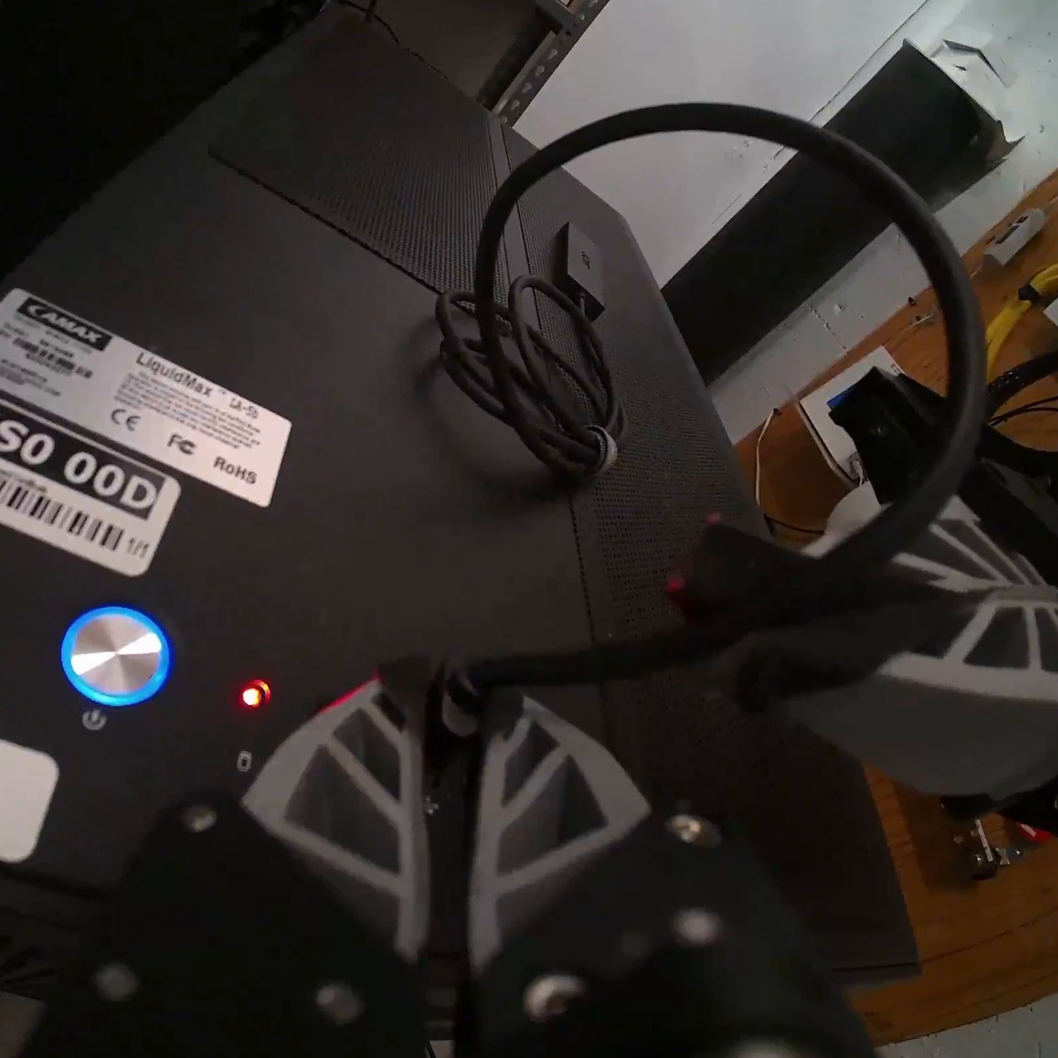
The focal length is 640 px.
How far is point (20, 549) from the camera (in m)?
0.103
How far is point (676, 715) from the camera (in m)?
0.188
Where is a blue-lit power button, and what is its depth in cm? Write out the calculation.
Pixel: (117, 653)
Opposite edges: (62, 656), (171, 656)
Apparent span = 171 - 62 = 109 px
Physical span: about 1.8 cm
Distance = focal length * physical span / apparent span = 640 * 1.8 / 109 = 10.6 cm
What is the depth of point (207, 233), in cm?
18.8
